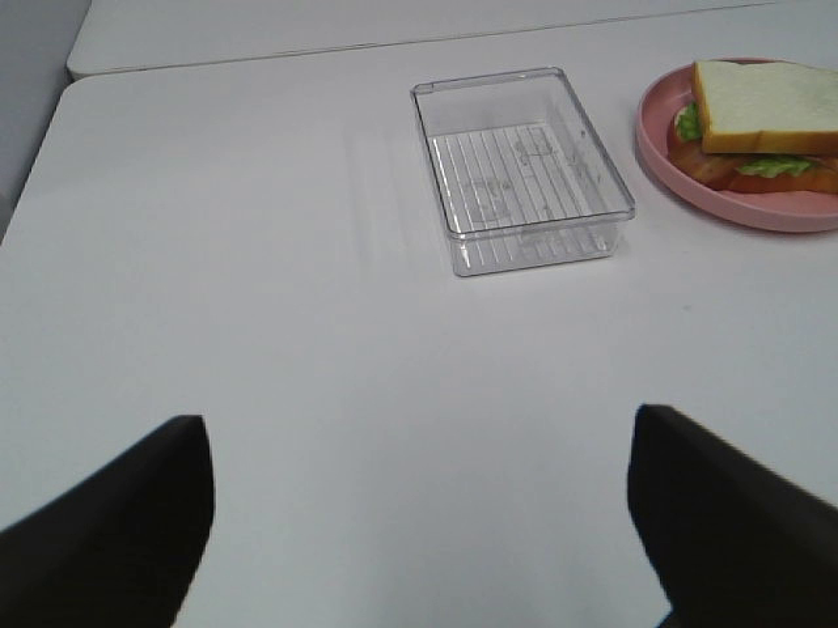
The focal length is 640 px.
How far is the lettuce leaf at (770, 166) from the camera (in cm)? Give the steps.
Actual span ≈ 5.0 cm
Edges: (743, 166), (811, 166)
Span in pixels = 811 − 743 = 68 px
Depth = focal length × actual span / span in pixels = 640 × 5.0 / 68 = 47.1 cm
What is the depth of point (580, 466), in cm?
37.2
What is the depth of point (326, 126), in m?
0.60
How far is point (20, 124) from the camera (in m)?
0.59
